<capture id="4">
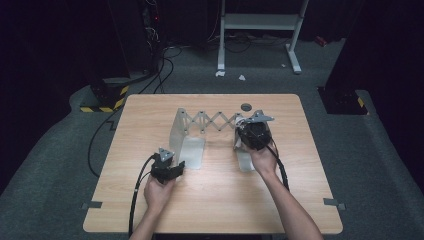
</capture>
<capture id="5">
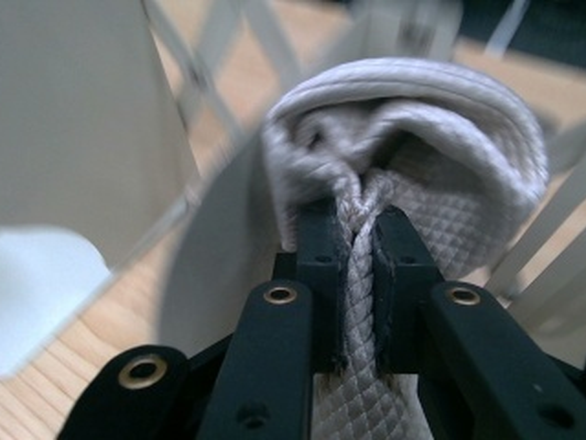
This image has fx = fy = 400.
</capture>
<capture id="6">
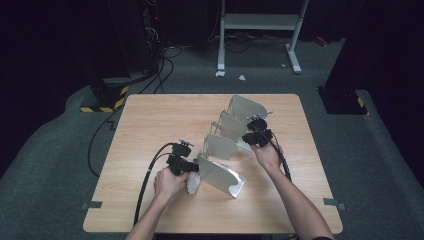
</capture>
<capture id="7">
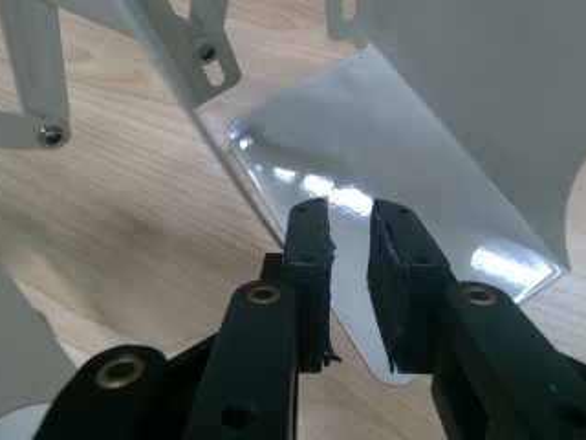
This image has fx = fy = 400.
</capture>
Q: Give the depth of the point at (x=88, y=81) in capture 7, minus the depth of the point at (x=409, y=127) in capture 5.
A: 4.6in
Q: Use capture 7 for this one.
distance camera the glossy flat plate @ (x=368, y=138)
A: 7.1in
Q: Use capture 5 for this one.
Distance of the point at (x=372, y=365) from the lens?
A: 3.4in
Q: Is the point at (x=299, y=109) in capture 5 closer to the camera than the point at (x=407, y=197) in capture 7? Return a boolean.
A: true
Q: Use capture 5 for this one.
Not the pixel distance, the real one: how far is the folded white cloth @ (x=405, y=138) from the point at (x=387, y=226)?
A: 1.1in
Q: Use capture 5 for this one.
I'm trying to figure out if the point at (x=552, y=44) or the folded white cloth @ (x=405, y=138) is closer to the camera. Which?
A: the folded white cloth @ (x=405, y=138)
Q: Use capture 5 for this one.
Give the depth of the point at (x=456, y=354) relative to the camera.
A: 2.4in
